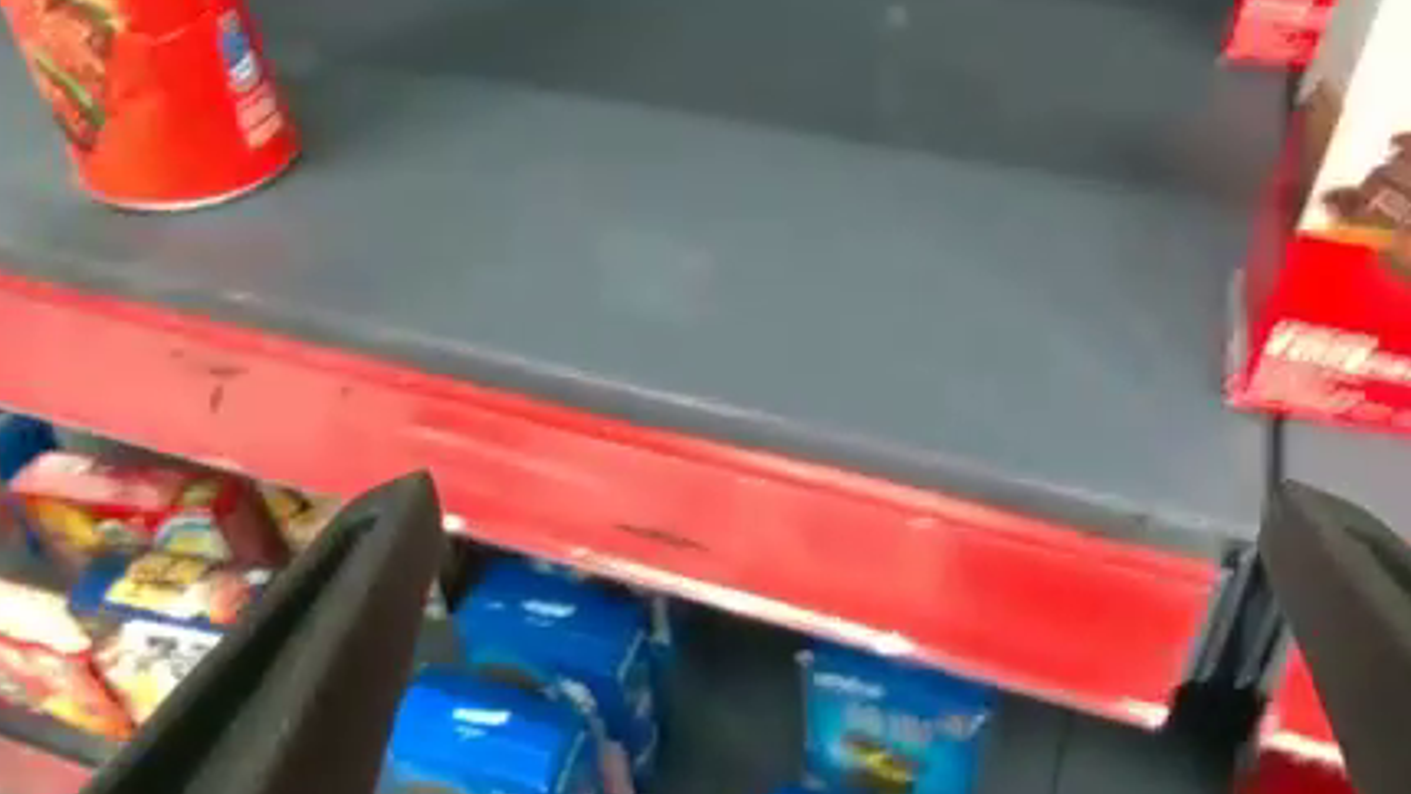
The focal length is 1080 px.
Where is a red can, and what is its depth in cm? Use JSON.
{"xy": [136, 34], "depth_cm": 28.6}
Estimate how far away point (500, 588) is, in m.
0.58
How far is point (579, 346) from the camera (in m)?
0.28
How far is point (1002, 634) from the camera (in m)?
0.25
